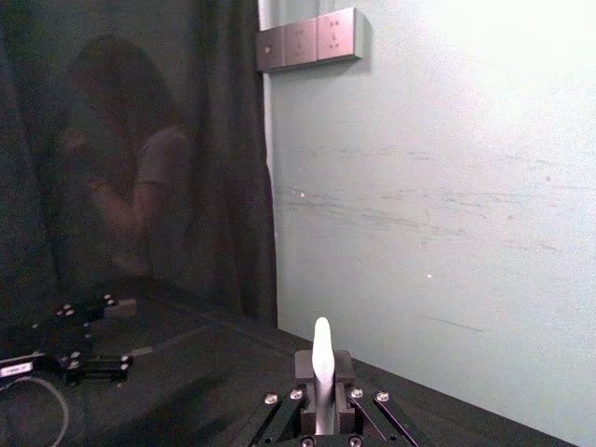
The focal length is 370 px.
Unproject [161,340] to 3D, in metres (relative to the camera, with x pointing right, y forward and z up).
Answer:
(-0.215, 0.578, -0.184)

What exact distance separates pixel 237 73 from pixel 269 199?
312mm

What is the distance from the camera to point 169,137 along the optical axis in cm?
83.4

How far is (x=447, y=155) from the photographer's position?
68.9 centimetres

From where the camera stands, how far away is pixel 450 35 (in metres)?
0.649

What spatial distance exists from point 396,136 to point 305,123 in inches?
8.97

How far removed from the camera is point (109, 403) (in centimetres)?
43.9

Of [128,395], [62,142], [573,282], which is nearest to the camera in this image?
[128,395]

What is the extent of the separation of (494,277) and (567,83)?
0.342 metres

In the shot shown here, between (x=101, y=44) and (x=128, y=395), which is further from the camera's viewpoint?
(x=101, y=44)

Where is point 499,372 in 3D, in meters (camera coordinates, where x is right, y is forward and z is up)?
(0.390, 0.702, -0.286)

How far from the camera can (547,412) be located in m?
0.665

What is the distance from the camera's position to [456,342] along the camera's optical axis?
29.15 inches

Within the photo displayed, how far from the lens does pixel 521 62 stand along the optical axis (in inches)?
23.41

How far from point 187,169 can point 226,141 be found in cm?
11.6

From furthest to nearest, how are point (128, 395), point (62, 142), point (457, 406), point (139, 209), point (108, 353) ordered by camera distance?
point (139, 209) > point (62, 142) > point (108, 353) > point (128, 395) > point (457, 406)

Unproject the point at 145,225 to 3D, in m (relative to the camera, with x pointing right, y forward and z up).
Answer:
(-0.354, 0.854, -0.004)

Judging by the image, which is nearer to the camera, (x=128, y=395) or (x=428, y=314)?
(x=128, y=395)

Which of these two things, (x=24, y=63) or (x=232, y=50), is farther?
(x=232, y=50)

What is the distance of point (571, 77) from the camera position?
56.1cm

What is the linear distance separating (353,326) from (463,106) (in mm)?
539

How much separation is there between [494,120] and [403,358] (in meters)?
0.528

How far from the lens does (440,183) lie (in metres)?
0.706
